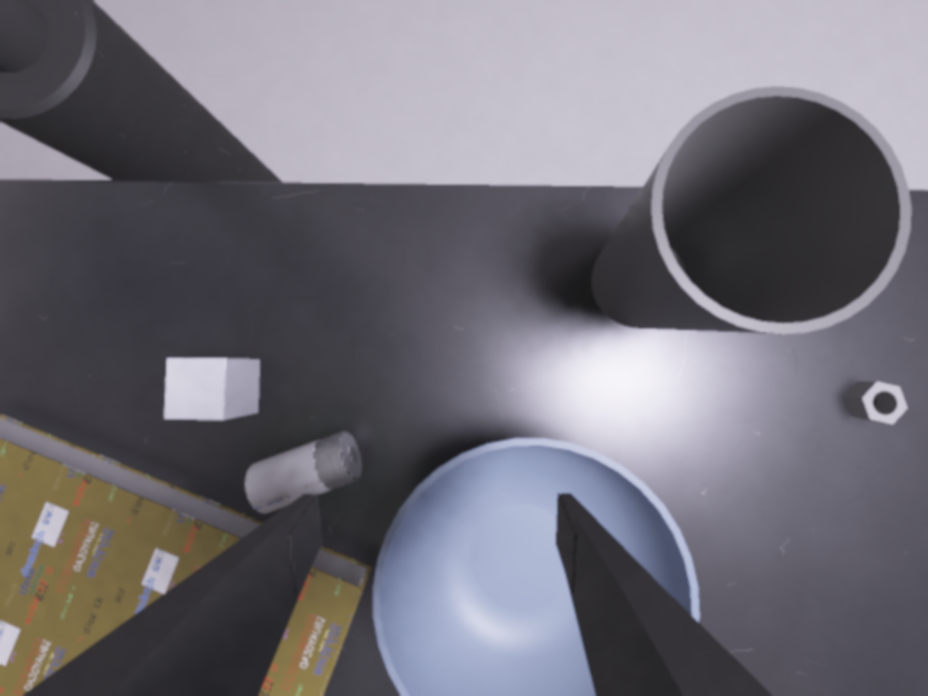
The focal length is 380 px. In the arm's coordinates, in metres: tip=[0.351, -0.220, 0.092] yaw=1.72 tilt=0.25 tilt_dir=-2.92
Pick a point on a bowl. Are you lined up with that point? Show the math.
Bowl: pixel (503, 570)
Going straight down, the gripper lands at: (450, 469)
Gap right in the picture ≈ 0.025 m
Gap up in the picture ≈ -0.060 m
Picture right, in the arm's axes = (cos(yaw), sin(yaw)) = (cos(1.72), sin(1.72)) = (-0.149, 0.989)
Picture up, in the arm's axes = (-sin(yaw), cos(yaw)) = (-0.989, -0.149)
Move = gap right × picture right + gap up × picture up = 0.025 × (-0.149, 0.989) + (-0.060) × (-0.989, -0.149) = (0.056, 0.034) m
New position = tip + move = (0.351, -0.220) + (0.056, 0.034) = (0.407, -0.186) m
Length of the move = √(0.056² + 0.034²) = 0.066 m
Lined up (within 0.02 m)? 0.066 ≥ 0.02, so no
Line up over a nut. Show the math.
Nut: pixel (885, 402)
Going straight down, the gripper lands at: (450, 469)
Gap right in the picture ≈ 0.224 m
Gap up in the picture ≈ 0.027 m
Picture right, in the arm's axes = (cos(yaw), sin(yaw)) = (cos(1.72), sin(1.72)) = (-0.149, 0.989)
Picture up, in the arm's axes = (-sin(yaw), cos(yaw)) = (-0.989, -0.149)
Move = gap right × picture right + gap up × picture up = 0.224 × (-0.149, 0.989) + 0.027 × (-0.989, -0.149) = (-0.060, 0.218) m
New position = tip + move = (0.351, -0.220) + (-0.060, 0.218) = (0.291, -0.002) m
Length of the move = √((-0.060)² + 0.218²) = 0.226 m
Lined up before moving (within 0.02 m)? 0.226 ≥ 0.02, so no
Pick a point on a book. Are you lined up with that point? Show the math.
Book: pixel (125, 556)
Going straight down, the gripper lands at: (450, 469)
Gap right in the picture ≈ -0.165 m
Gap up in the picture ≈ -0.047 m
Picture right, in the arm's axes = (cos(yaw), sin(yaw)) = (cos(1.72), sin(1.72)) = (-0.149, 0.989)
Picture up, in the arm's axes = (-sin(yaw), cos(yaw)) = (-0.989, -0.149)
Move = gap right × picture right + gap up × picture up = -0.165 × (-0.149, 0.989) + (-0.047) × (-0.989, -0.149) = (0.071, -0.156) m
New position = tip + move = (0.351, -0.220) + (0.071, -0.156) = (0.422, -0.376) m
Length of the move = √(0.071² + (-0.156)²) = 0.171 m
Lined up (within 0.02 m)? 0.171 ≥ 0.02, so no
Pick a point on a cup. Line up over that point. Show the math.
Cup: pixel (760, 221)
Going straight down, the gripper lands at: (450, 469)
Gap right in the picture ≈ 0.129 m
Gap up in the picture ≈ 0.105 m
Picture right, in the arm's axes = (cos(yaw), sin(yaw)) = (cos(1.72), sin(1.72)) = (-0.149, 0.989)
Picture up, in the arm's axes = (-sin(yaw), cos(yaw)) = (-0.989, -0.149)
Move = gap right × picture right + gap up × picture up = 0.129 × (-0.149, 0.989) + 0.105 × (-0.989, -0.149) = (-0.123, 0.112) m
New position = tip + move = (0.351, -0.220) + (-0.123, 0.112) = (0.228, -0.108) m
Length of the move = √((-0.123)² + 0.112²) = 0.166 m
Lined up before moving (within 0.02 m)? 0.166 ≥ 0.02, so no
